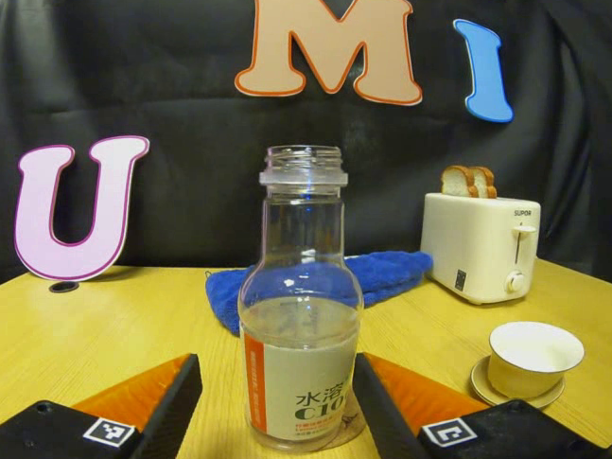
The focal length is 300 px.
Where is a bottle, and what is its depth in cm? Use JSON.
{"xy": [299, 294], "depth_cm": 12.2}
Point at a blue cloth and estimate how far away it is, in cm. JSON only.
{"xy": [387, 271], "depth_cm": 41.1}
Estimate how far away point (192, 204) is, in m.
0.50
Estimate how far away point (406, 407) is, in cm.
8.9
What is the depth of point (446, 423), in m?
0.07
